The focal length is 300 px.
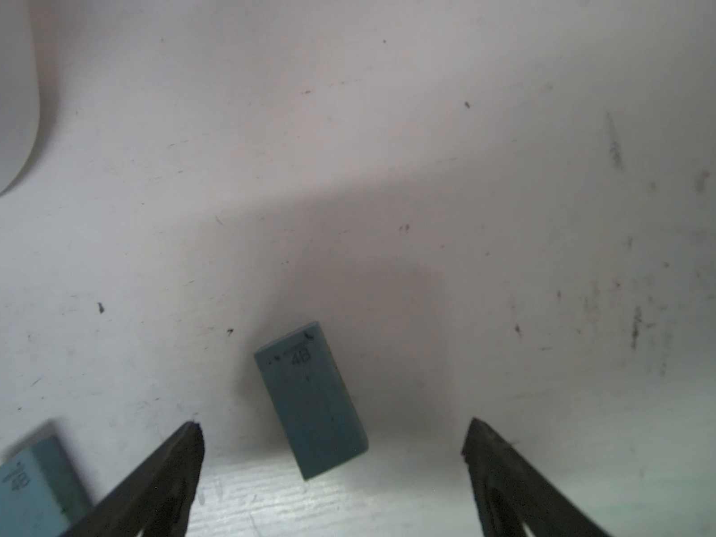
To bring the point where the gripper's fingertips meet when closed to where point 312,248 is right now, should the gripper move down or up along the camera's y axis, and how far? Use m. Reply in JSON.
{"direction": "up", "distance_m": 0.057}

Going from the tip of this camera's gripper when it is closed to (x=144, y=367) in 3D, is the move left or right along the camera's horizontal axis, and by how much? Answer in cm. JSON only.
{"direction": "left", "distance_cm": 7.4}

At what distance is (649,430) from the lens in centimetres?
11.8

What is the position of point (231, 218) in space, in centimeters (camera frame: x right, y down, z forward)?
(-4.9, -1.8, 11.3)

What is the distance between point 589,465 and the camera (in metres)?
0.117

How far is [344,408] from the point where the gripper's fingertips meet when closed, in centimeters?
1.0

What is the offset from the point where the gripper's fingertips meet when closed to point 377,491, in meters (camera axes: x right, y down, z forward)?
(0.014, 0.027, 0.017)

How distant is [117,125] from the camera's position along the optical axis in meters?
0.111

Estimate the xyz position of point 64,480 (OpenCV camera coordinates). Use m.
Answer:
(-0.108, 0.073, 0.102)

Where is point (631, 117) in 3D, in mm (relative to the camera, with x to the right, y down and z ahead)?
(103, -54, 123)

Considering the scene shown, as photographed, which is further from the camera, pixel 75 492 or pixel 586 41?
pixel 586 41

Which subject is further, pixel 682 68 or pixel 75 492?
pixel 682 68

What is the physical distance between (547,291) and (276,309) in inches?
4.00

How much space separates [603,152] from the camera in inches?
4.81

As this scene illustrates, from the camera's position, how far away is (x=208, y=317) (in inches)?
4.37

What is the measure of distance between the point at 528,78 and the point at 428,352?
0.347ft

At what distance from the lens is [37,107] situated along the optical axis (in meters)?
0.103

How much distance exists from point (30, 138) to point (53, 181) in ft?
0.050

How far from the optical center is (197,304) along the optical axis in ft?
0.363

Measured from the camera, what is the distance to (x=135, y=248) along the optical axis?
110 millimetres

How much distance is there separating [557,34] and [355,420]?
157 millimetres

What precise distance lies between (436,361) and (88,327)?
0.133m

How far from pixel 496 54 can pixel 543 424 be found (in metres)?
0.132

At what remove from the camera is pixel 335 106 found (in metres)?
0.117
